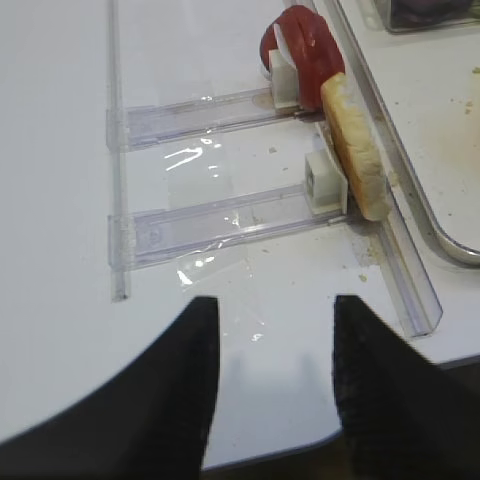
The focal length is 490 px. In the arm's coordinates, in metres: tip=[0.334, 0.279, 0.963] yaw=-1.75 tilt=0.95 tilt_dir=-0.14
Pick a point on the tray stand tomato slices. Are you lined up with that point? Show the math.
Tray stand tomato slices: at (302, 45)
Where the gripper would land if lowered straight down: (292, 438)
Gap right in the picture ≈ 0.017 m
Gap up in the picture ≈ 0.237 m
Picture right, in the arm's axes = (cos(yaw), sin(yaw)) = (cos(-1.75), sin(-1.75)) = (-0.178, -0.984)
Picture up, in the arm's axes = (-sin(yaw), cos(yaw)) = (0.984, -0.178)
Move = gap right × picture right + gap up × picture up = 0.017 × (-0.178, -0.984) + 0.237 × (0.984, -0.178) = (0.230, -0.059) m
Goal = tip + move = (0.334, 0.279) + (0.230, -0.059) = (0.564, 0.220) m
Length of the move = √(0.230² + (-0.059)²) = 0.237 m
Lined up (within 0.02 m)? 0.237 ≥ 0.02, so no
